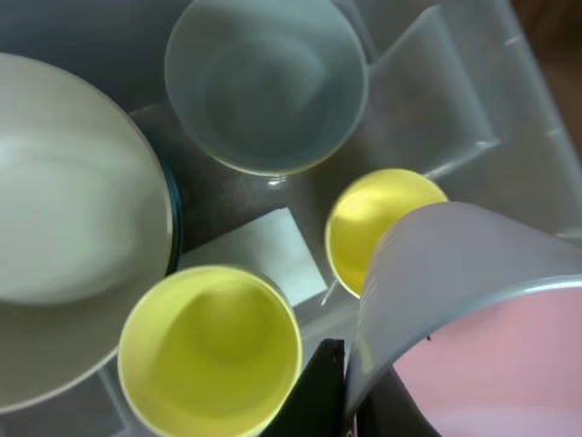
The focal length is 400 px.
What's the remaining forward stroke to the large bowl at pixel (62, 223) (mm)? 147 mm
Which direction and how far sideways to align the fingertips with the large bowl at pixel (62, 223) (mm)? Left 175 mm
